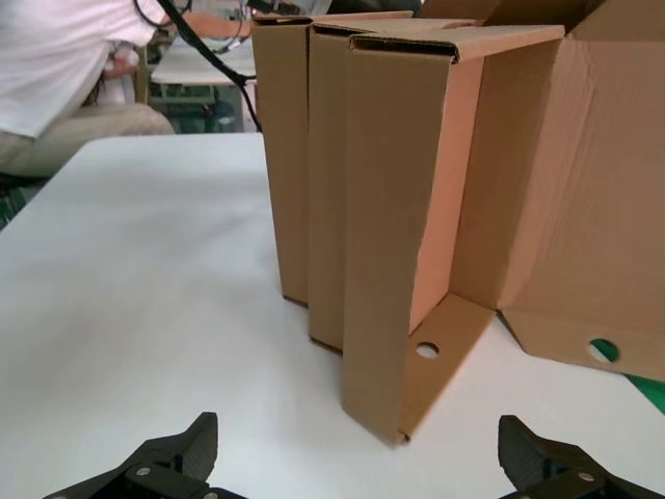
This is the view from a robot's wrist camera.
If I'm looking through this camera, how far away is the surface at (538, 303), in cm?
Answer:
39.0
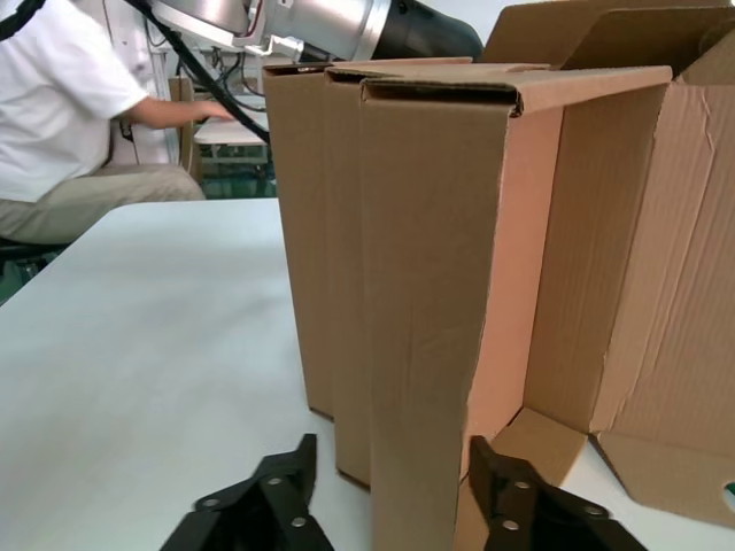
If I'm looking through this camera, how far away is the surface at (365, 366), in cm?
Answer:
23.2
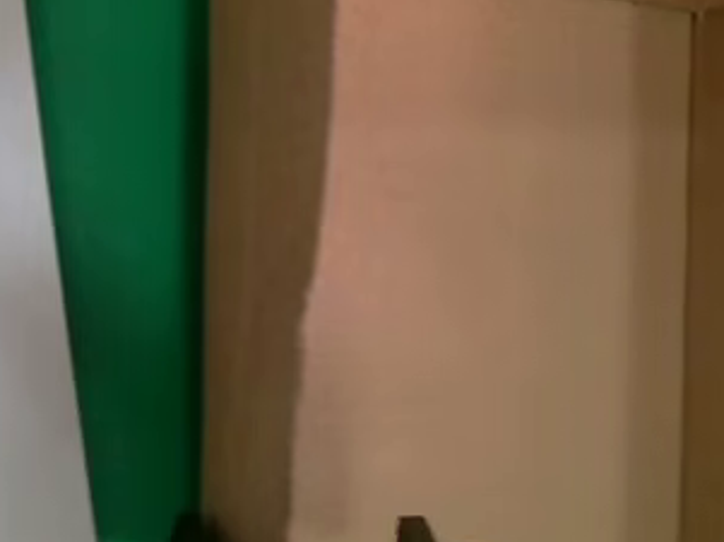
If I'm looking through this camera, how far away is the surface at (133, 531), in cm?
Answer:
21.3
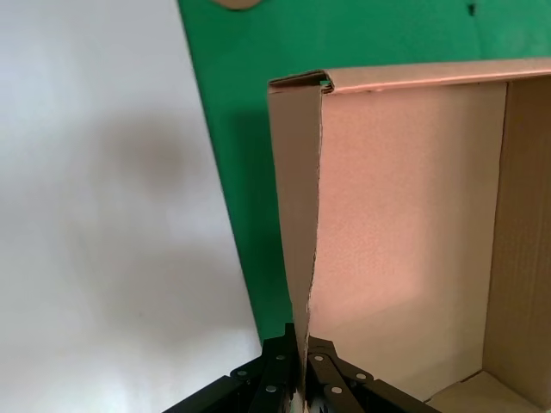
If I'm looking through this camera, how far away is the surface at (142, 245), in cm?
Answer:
21.2
